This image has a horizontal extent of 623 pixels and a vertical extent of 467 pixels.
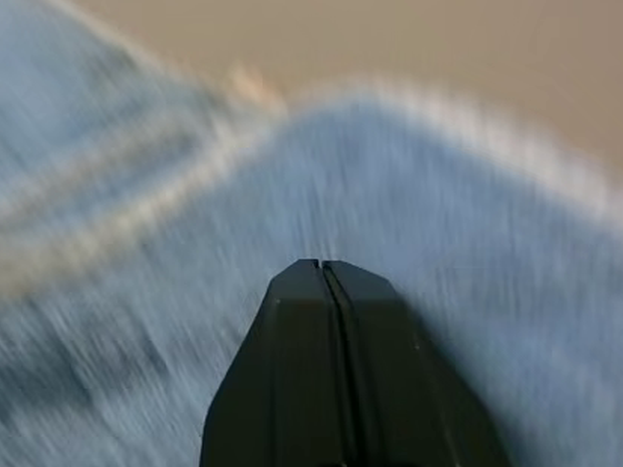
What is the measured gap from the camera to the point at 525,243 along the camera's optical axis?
0.097 meters

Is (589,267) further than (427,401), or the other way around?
(589,267)

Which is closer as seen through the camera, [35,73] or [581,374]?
[581,374]

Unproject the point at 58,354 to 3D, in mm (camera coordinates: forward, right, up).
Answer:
(92, -40, -19)

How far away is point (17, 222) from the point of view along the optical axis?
0.111 m

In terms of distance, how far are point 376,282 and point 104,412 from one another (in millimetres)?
46

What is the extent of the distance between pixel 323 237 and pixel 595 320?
4.3 centimetres

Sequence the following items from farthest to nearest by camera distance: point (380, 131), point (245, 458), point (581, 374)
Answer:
point (380, 131), point (581, 374), point (245, 458)

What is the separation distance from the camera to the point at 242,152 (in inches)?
4.71

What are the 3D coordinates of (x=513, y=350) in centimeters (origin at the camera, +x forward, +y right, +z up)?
(8.9, 2.9, -1.7)

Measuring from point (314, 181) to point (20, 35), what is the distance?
10.1 centimetres

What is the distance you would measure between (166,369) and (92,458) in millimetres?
17

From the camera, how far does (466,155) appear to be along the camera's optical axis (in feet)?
0.362

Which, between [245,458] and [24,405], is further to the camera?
[24,405]

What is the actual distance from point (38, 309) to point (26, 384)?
0.012 m

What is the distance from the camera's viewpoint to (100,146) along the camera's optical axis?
0.125 meters

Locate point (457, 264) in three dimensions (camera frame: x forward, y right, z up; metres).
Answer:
(0.098, 0.023, -0.005)

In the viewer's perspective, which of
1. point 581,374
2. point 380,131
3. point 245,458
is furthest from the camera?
point 380,131

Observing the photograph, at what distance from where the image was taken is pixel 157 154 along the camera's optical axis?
0.401 feet

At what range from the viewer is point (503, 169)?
0.351ft

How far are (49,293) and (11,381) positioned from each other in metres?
0.015

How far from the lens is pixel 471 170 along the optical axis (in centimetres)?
10.8

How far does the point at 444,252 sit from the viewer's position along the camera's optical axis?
100 mm
